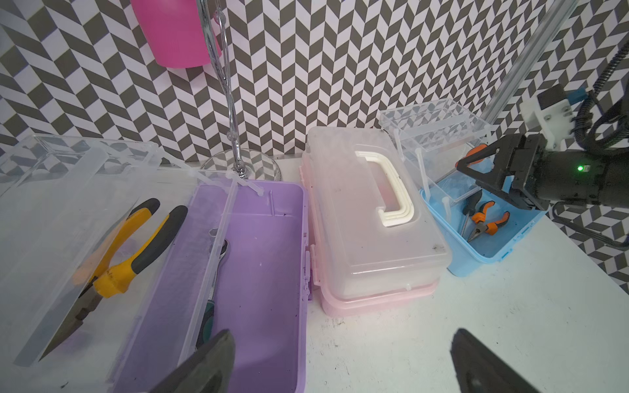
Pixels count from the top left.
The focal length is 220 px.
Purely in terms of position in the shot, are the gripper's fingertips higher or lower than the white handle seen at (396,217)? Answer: lower
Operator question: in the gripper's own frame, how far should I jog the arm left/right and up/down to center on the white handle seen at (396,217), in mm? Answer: right: 90 millimeters / down: 54 millimeters
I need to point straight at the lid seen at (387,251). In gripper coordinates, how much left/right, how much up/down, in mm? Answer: right: 70 millimeters / down: 72 millimeters
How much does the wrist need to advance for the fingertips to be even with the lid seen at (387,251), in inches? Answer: around 5.7 inches
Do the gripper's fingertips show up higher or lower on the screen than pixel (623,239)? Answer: lower
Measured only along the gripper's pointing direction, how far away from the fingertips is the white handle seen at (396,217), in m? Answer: around 0.186 meters
